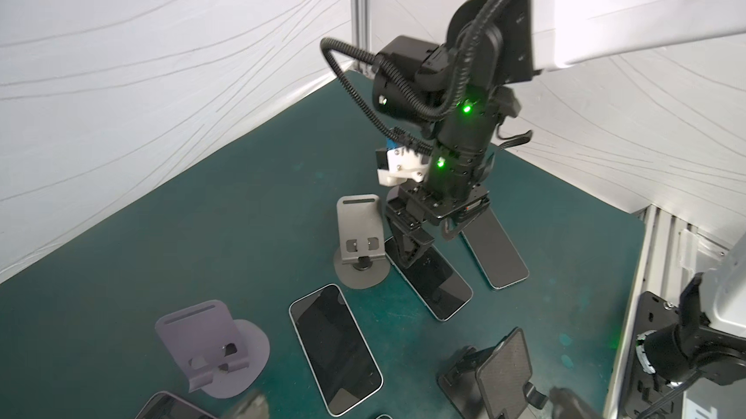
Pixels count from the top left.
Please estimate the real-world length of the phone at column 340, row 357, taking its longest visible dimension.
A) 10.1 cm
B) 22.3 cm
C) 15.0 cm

C) 15.0 cm

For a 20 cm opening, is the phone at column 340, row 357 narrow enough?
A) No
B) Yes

B) Yes

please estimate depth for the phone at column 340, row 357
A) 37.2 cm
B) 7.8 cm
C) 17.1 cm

A) 37.2 cm

